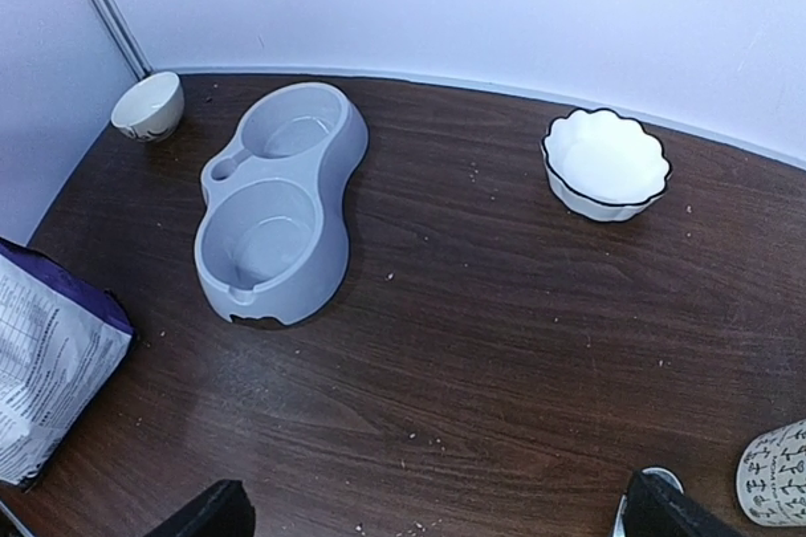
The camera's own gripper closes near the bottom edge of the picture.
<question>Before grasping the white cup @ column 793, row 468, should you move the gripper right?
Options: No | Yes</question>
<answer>Yes</answer>
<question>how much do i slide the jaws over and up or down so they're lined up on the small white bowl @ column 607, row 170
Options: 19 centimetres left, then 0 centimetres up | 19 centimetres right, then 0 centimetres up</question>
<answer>19 centimetres right, then 0 centimetres up</answer>
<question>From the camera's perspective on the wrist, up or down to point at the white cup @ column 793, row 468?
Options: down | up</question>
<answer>down</answer>
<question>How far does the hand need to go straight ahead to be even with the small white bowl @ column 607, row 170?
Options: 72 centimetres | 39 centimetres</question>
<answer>39 centimetres</answer>
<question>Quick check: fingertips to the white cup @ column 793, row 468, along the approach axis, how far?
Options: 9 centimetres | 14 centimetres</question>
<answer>9 centimetres</answer>
